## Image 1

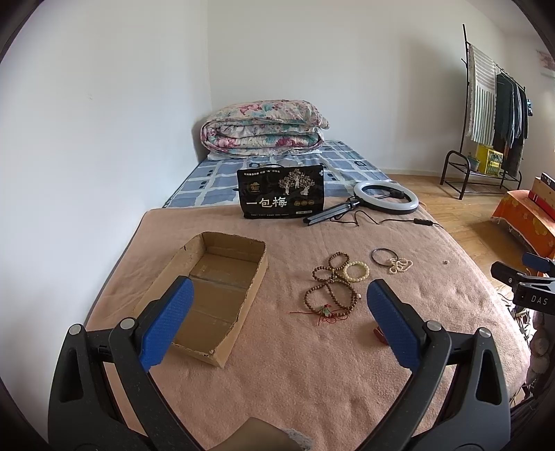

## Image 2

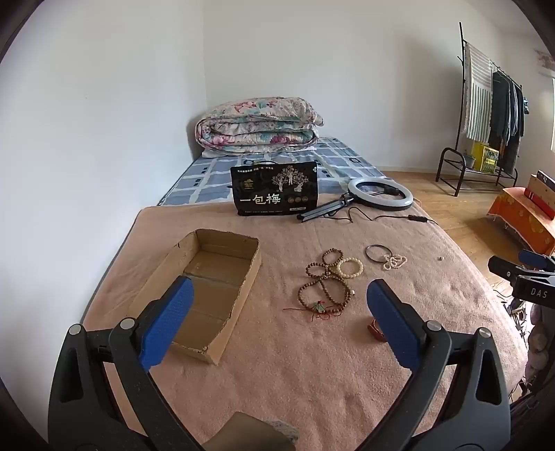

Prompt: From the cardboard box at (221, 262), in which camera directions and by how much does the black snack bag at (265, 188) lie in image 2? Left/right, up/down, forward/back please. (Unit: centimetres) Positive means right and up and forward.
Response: (9.0, 17.9, 13.0)

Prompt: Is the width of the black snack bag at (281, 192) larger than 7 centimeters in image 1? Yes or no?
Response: yes

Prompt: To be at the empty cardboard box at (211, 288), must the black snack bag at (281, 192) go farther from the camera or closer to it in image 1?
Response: closer

